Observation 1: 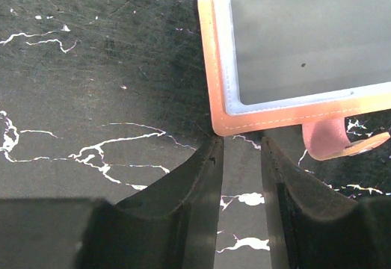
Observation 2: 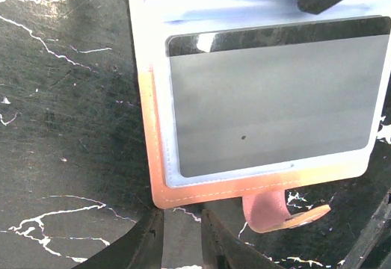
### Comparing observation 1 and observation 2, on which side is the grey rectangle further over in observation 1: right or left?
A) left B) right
B

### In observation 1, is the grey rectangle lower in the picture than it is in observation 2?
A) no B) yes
A

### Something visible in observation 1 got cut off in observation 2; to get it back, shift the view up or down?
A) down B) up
A

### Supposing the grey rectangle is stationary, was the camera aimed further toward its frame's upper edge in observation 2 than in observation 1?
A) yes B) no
A

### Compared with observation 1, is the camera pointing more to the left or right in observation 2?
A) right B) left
A

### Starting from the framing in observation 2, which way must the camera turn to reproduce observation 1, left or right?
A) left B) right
A

